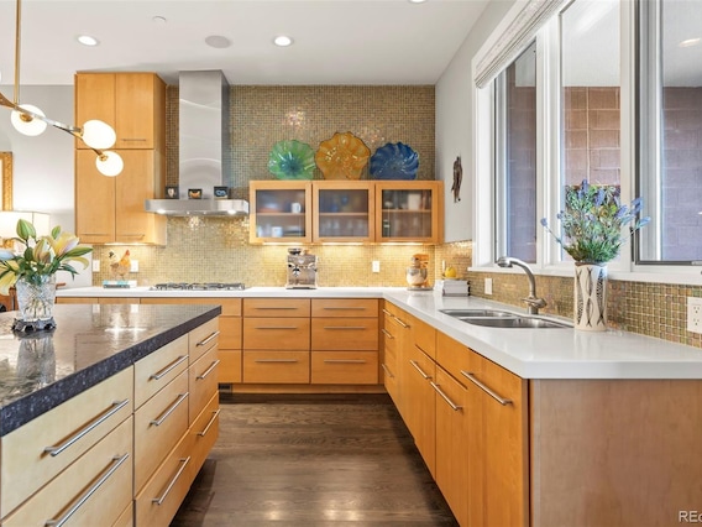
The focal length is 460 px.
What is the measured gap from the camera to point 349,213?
405 cm

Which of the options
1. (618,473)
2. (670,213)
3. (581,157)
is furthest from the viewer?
(581,157)

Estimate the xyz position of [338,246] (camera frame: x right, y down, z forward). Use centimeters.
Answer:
(-12, -16, 432)

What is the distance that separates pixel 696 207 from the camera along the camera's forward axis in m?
1.46

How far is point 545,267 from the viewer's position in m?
2.29

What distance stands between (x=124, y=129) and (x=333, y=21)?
6.93ft

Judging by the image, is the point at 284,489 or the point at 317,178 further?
the point at 317,178

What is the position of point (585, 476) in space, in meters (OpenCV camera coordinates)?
(0.58, 0.53, 1.13)

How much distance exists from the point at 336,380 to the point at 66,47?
335 centimetres

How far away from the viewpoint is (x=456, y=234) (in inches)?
143

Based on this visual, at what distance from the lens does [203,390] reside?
7.49 ft

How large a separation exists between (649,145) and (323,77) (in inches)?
123

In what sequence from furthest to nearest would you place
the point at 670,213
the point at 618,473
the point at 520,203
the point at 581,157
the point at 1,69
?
the point at 1,69 > the point at 520,203 > the point at 581,157 > the point at 670,213 > the point at 618,473

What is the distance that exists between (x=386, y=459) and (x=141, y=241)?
284 centimetres

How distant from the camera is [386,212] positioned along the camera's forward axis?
4051mm

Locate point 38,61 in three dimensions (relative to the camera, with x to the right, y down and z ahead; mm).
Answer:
(-2569, -1666, 3857)

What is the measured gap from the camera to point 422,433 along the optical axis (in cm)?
231

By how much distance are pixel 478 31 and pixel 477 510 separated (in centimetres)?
290

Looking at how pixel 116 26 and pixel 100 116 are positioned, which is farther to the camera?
pixel 100 116

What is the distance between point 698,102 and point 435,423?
1.56 m

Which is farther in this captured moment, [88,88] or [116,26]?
[88,88]

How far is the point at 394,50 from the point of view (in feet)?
11.8

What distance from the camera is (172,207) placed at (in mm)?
3916
